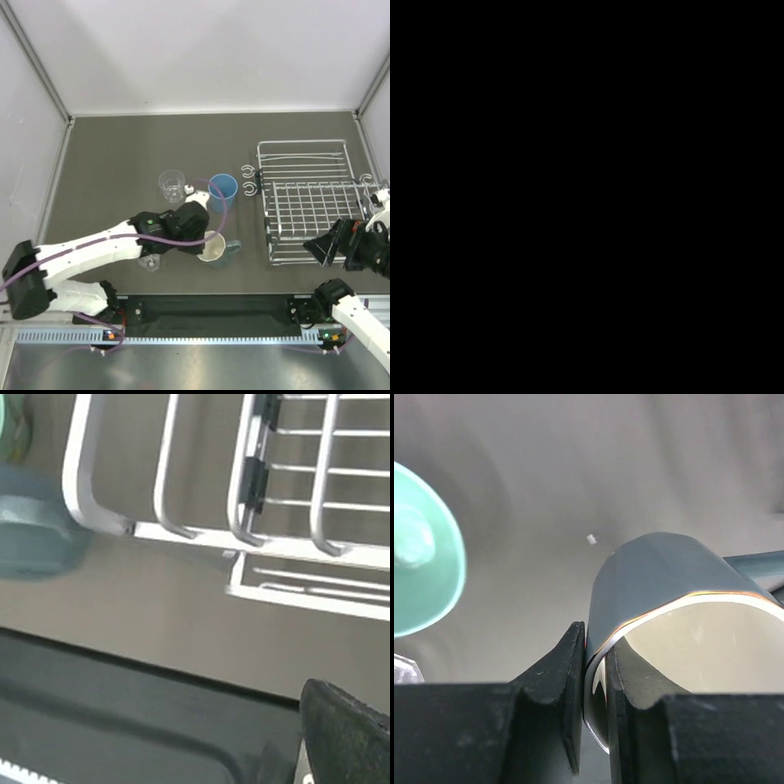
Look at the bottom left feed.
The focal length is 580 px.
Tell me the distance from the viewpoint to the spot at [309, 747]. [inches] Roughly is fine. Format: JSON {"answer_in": 6}
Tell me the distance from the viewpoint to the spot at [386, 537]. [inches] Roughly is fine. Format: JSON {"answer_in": 16}
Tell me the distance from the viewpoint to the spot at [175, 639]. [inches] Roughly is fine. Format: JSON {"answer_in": 18}
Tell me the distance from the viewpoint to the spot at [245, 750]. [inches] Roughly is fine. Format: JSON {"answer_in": 17}
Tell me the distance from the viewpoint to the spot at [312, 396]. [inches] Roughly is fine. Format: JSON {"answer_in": 17}
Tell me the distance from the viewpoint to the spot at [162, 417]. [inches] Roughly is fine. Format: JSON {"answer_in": 19}
